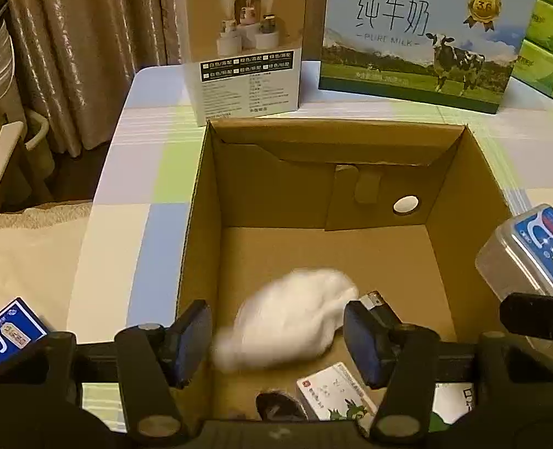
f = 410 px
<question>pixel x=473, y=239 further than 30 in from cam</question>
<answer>no</answer>
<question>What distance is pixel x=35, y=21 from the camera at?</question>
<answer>The depth is 42.8 in.</answer>
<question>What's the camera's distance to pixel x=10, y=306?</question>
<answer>Close to 20.7 in.</answer>
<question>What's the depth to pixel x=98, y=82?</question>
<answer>It's 54.6 in away.</answer>
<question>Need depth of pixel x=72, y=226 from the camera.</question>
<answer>Pixel x=72, y=226 sits about 28.7 in away.</answer>
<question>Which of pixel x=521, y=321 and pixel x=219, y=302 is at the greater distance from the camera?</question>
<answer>Pixel x=219, y=302, it's more distant.</answer>
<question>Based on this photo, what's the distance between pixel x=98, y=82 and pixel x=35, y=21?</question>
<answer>Around 14.3 in.</answer>
